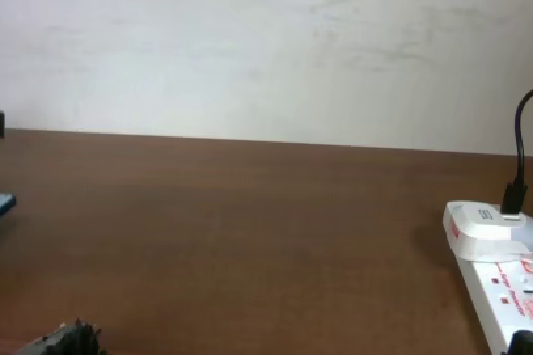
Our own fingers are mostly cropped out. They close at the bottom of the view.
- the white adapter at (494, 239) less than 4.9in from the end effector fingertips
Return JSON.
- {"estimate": false}
